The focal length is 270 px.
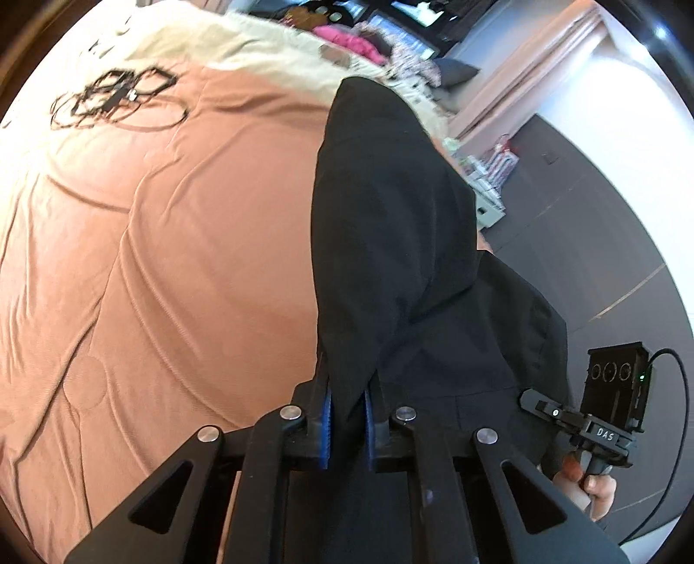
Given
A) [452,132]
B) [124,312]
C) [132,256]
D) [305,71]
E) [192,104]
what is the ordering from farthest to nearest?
[452,132] → [305,71] → [192,104] → [132,256] → [124,312]

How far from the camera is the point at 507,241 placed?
57.04 inches

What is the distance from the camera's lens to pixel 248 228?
1.109ft

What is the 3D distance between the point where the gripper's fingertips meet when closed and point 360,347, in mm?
37

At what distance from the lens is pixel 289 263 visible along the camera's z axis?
34.1 cm

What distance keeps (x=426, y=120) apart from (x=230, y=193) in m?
0.853

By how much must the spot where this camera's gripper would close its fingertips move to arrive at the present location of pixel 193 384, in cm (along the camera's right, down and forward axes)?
(-13.8, 4.7, 7.6)

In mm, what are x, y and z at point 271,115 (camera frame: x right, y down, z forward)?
(-174, -420, 514)

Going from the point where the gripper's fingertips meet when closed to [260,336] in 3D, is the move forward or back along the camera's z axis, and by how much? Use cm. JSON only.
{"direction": "forward", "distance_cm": 13.9}

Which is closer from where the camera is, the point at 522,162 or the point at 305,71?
the point at 305,71

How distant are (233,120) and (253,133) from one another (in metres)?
0.066

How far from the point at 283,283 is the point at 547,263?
151.2 centimetres

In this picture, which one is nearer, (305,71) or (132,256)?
(132,256)

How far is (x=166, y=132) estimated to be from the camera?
0.352 meters

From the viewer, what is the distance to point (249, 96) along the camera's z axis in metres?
0.468

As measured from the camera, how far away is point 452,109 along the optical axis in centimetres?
140.7

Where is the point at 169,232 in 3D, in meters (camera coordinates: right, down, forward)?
(-0.213, -0.075, 0.270)

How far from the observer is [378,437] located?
7.1 centimetres

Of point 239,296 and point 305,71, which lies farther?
point 305,71

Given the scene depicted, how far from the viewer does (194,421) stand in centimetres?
19.0

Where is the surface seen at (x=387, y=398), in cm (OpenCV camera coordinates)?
(1.5, 3.6, 8.8)

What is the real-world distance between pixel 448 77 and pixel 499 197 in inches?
36.85

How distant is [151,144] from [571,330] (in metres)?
1.742

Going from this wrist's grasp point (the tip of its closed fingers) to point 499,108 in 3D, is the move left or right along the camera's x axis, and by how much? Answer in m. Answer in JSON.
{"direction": "right", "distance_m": 0.906}

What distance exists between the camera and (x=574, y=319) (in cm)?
102.5

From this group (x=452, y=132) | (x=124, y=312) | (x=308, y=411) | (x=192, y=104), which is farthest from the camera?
(x=452, y=132)
